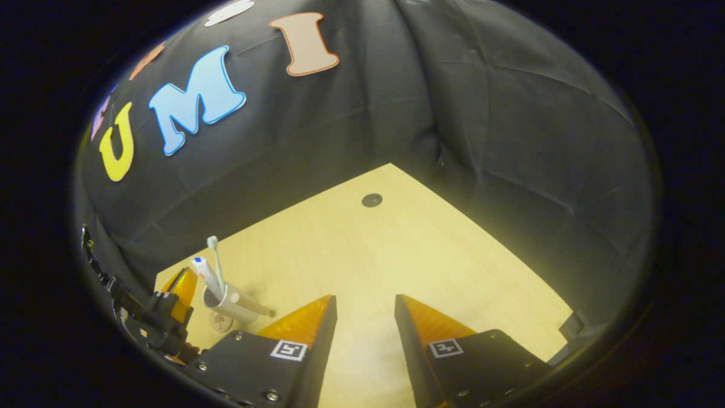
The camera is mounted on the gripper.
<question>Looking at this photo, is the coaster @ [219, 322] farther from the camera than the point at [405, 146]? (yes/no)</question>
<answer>no</answer>
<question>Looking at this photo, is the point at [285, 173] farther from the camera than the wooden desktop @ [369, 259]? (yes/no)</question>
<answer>yes</answer>
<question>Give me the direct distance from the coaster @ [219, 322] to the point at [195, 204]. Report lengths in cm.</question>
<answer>approx. 45.2 centimeters</answer>
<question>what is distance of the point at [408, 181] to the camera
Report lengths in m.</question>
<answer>approx. 0.553 meters</answer>
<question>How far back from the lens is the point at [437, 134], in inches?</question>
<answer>approx. 25.0 inches</answer>
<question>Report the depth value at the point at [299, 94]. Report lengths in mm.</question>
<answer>approx. 458 millimeters</answer>
